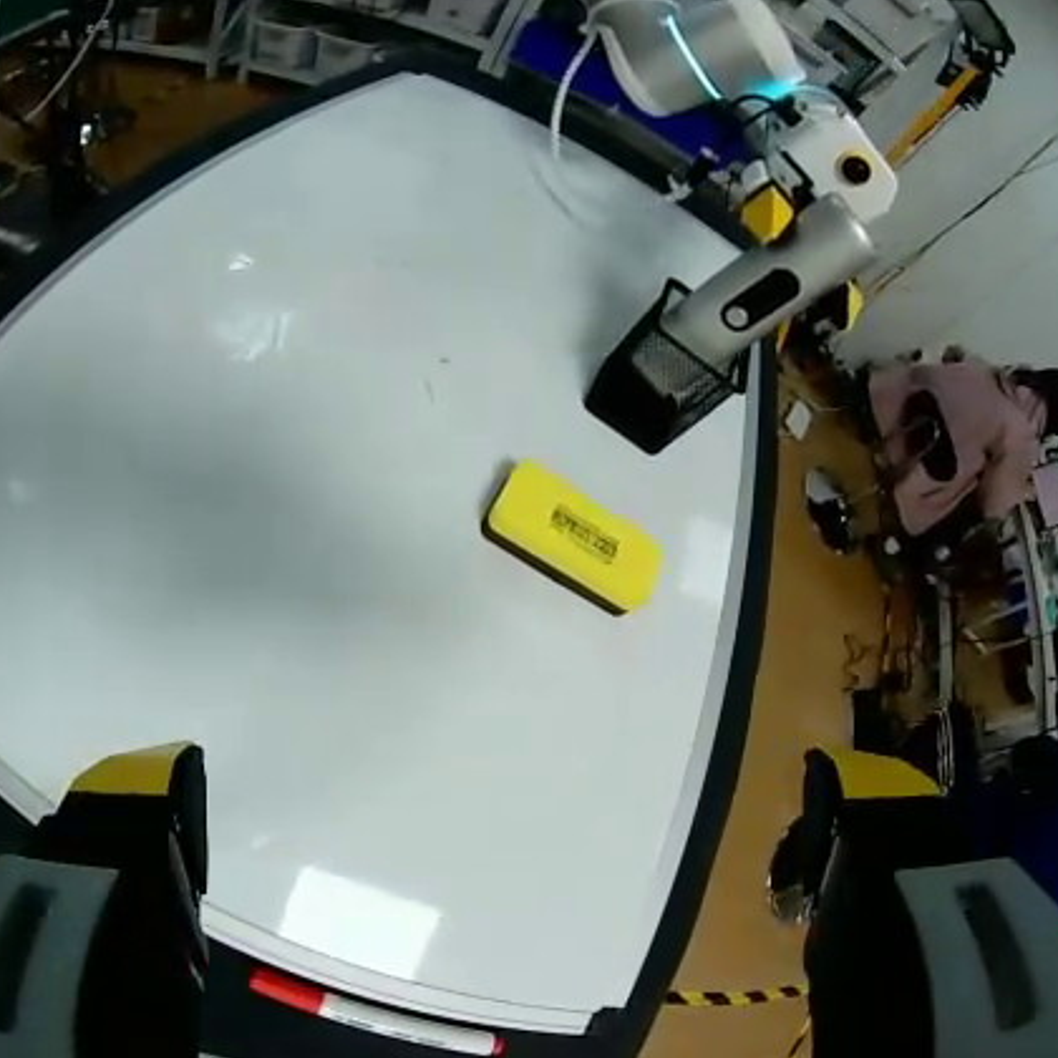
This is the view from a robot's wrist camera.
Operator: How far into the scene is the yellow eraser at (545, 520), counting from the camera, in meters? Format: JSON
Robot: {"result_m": 0.309}
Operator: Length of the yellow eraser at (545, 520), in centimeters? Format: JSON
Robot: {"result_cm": 11.3}
